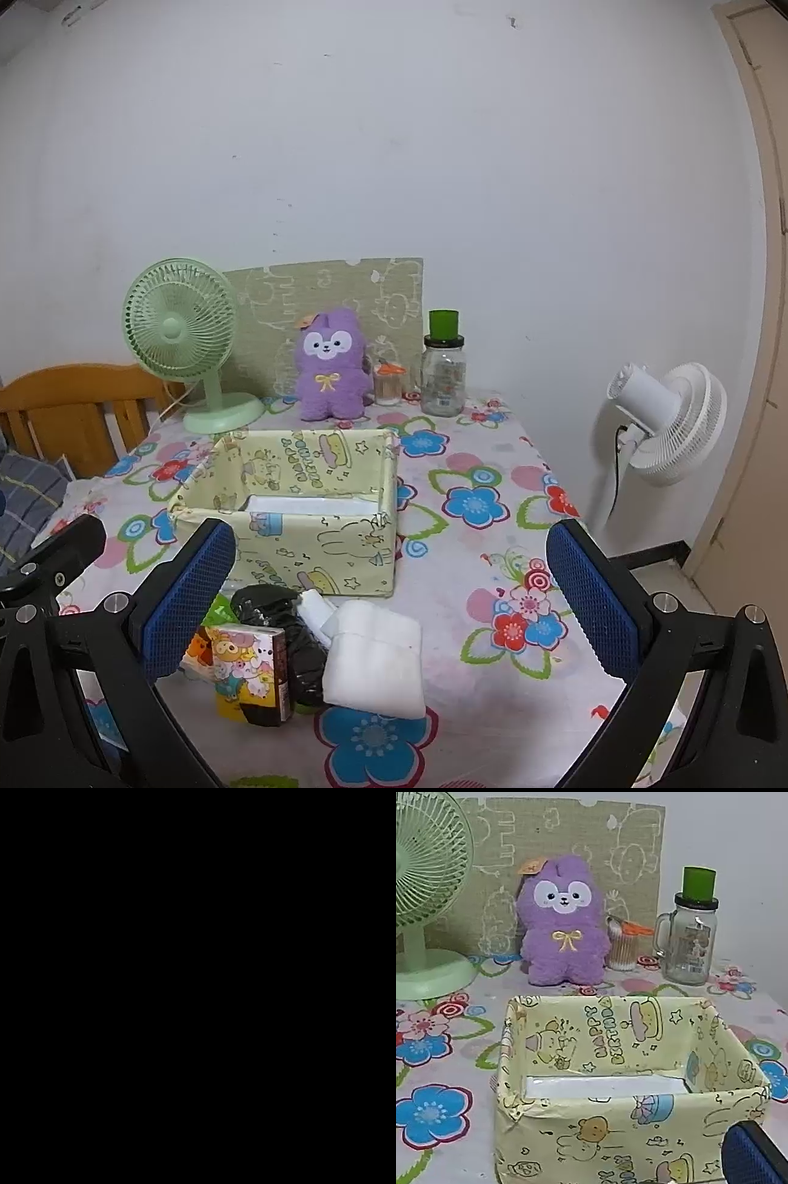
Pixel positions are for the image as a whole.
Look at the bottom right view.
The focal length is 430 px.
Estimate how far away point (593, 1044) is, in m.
0.412
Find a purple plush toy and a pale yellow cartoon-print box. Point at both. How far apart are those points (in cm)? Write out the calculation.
Purple plush toy: pixel (564, 926), depth ≈ 64.8 cm
Pale yellow cartoon-print box: pixel (628, 1121), depth ≈ 26.8 cm
Gap in the image plane ≈ 18.8 cm
Depth gap = 64.8 − 26.8 = 38.0 cm
Total distance = √(gap in the image plane² + depth gap²) = √(18.8² + 38.0²) = 42.4 cm
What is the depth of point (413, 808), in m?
0.469
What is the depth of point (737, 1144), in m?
0.100
